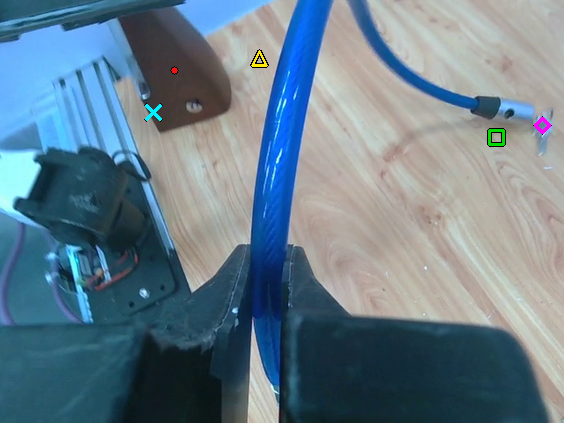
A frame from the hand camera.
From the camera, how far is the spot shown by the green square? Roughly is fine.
The scene depth at the spot shown by the green square is 430 mm.
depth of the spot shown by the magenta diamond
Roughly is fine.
The range from the camera to the spot shown by the magenta diamond is 426 mm.
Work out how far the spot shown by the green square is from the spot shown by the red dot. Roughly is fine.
Between the spot shown by the green square and the spot shown by the red dot, the distance is 379 mm.
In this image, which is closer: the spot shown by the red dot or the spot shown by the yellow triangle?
Comparing the spot shown by the red dot and the spot shown by the yellow triangle, the smaller distance from the camera belongs to the spot shown by the red dot.
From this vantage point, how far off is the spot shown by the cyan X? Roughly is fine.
The spot shown by the cyan X lies at roughly 483 mm from the camera.
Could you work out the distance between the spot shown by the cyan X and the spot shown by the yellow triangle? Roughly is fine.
The spot shown by the yellow triangle lies at a distance from the spot shown by the cyan X of about 170 mm.
